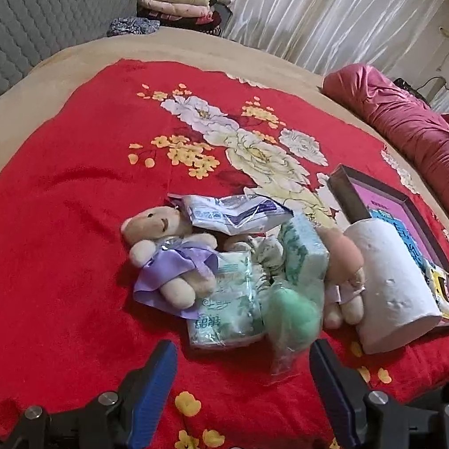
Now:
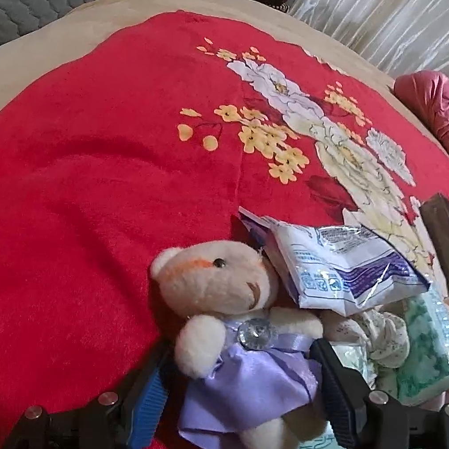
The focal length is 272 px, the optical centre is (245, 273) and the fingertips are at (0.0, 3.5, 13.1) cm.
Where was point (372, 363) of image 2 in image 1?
[260, 265]
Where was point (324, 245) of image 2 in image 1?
[220, 205]
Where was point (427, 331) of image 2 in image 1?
[292, 237]
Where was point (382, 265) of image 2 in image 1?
[257, 207]
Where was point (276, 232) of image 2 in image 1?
[184, 198]
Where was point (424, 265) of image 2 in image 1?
[323, 216]
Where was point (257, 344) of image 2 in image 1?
[169, 246]
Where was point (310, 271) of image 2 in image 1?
[201, 210]
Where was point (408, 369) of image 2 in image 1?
[287, 264]
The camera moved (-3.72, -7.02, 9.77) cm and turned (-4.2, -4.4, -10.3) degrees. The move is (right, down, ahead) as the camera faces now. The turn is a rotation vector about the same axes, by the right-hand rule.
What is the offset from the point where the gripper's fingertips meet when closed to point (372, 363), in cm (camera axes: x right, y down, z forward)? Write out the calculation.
Same point in image 1: (260, 265)
Lens distortion: too large to triangulate
Depth by eye ~ 13.3 cm
Right of the camera ~ 7.0 cm
Down from the camera ~ 5.0 cm
Offset = (right, down, depth) - fingertips = (7.0, 5.0, 13.3) - (0.0, 3.5, 13.1) = (7.0, 1.5, 0.2) cm
Would the fingertips close on that exact spot? no
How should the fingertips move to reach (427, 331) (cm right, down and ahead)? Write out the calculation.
Same point in image 1: (292, 237)
Lens distortion: too large to triangulate
Depth by eye ~ 12.5 cm
Right of the camera ~ 10.2 cm
Down from the camera ~ 3.2 cm
Offset = (right, down, depth) - fingertips = (10.2, 3.2, 12.5) - (0.0, 3.5, 13.1) = (10.2, -0.3, -0.6) cm
Would the fingertips close on that exact spot? no
